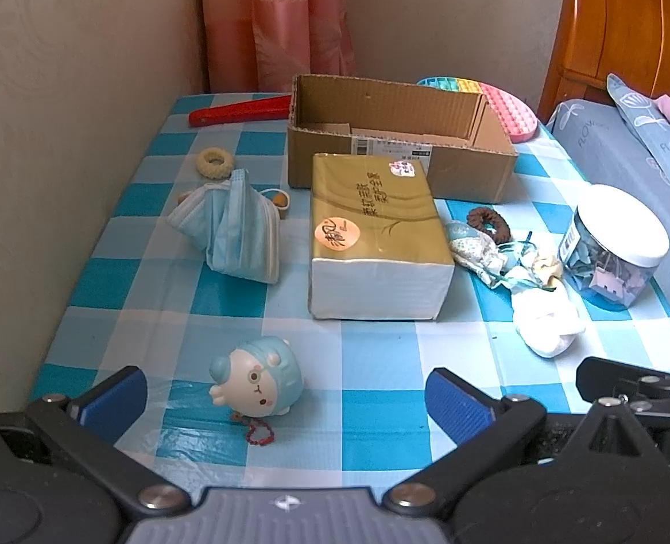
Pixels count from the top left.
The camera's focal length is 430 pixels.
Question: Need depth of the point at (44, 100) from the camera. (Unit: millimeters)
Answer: 241

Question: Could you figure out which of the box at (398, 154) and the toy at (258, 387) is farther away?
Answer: box

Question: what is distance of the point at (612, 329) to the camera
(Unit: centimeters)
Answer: 32.1

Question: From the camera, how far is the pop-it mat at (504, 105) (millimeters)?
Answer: 609

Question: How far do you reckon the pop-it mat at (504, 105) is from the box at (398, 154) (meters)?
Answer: 0.348

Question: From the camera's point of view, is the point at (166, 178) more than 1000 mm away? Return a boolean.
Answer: false

